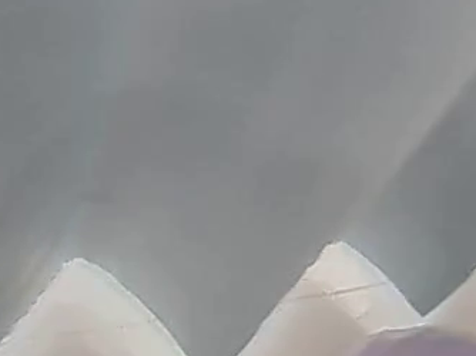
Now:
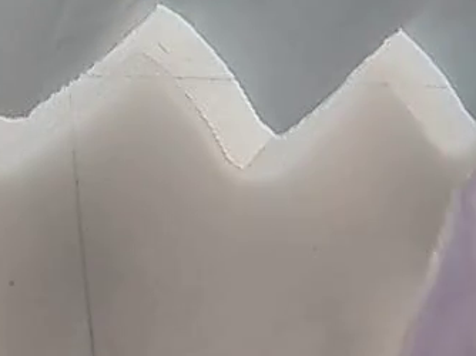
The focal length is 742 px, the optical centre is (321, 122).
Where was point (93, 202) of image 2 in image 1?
out of view
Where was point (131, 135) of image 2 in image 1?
out of view
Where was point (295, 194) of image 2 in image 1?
out of view
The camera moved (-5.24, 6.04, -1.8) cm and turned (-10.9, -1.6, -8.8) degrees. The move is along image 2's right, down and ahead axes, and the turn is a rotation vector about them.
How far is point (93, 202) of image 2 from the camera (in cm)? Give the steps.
Match in image 1: out of view, so can't triangulate
Depth ≈ 52.3 cm
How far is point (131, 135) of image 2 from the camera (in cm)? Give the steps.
Match in image 1: out of view, so can't triangulate
Depth ≈ 56.0 cm
